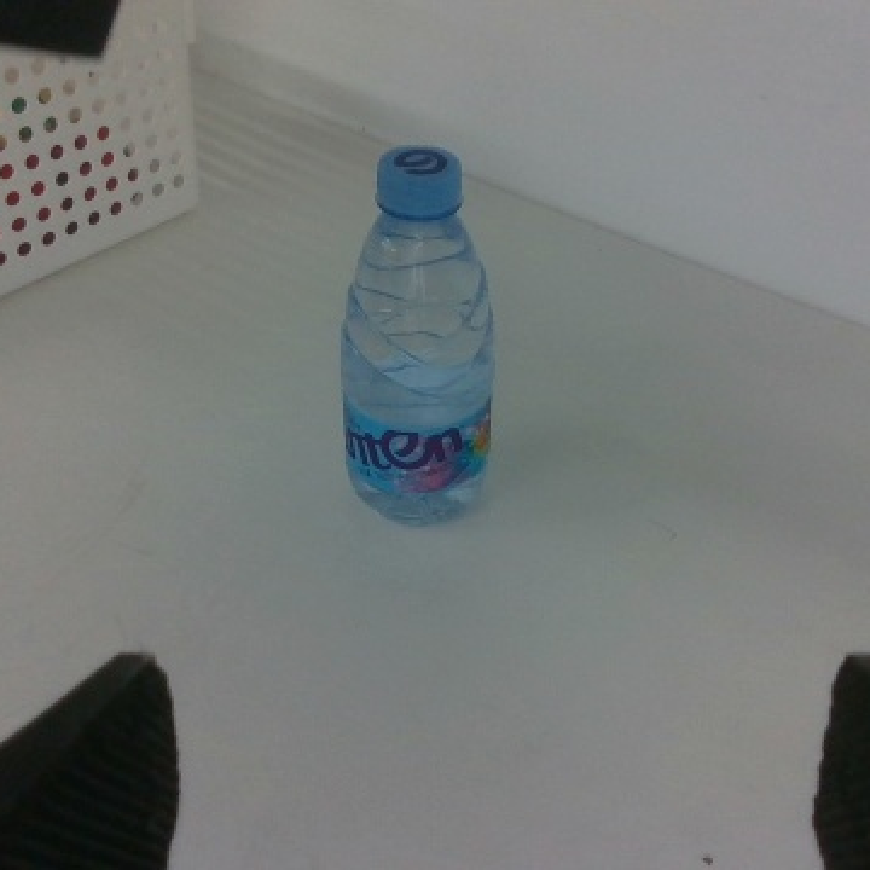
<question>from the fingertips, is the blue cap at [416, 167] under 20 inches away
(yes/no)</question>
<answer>yes</answer>
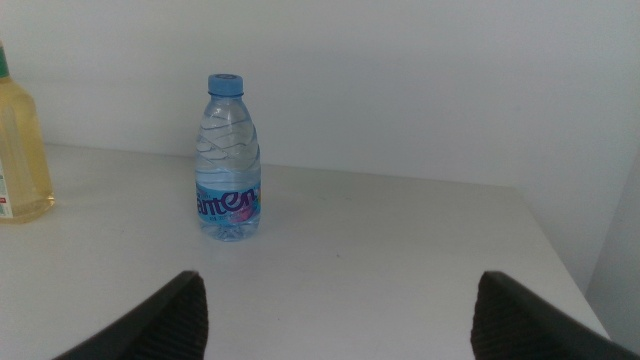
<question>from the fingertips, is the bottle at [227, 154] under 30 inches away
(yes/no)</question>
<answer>yes</answer>
